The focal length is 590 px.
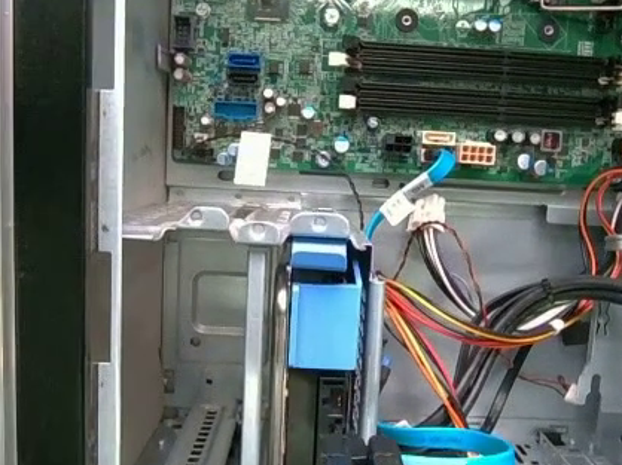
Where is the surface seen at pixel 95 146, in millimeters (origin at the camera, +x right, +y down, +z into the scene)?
(-59, -24, 162)

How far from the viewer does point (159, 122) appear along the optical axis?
0.301 m

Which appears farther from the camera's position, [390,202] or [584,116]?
[584,116]

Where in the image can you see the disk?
(325, 323)

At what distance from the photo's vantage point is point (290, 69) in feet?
1.014

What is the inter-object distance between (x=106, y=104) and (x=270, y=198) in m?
0.168

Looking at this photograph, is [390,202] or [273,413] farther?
[390,202]

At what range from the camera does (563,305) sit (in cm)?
29.0

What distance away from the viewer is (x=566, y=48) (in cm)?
30.9

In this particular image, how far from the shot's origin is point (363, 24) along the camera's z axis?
12.05 inches

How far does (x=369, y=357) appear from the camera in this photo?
7.51 inches

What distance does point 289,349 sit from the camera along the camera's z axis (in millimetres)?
180

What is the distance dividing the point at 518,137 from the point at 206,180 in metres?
0.168

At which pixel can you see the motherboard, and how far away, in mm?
(444, 2), 306 mm

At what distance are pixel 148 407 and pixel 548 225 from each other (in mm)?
238

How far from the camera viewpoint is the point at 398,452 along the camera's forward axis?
14.4 cm

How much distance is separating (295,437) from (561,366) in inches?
8.65

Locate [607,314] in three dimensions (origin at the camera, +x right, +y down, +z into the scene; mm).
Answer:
(145, 40, 283)

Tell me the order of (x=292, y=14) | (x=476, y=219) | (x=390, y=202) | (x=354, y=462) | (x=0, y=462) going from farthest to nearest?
(x=0, y=462) → (x=476, y=219) → (x=292, y=14) → (x=390, y=202) → (x=354, y=462)
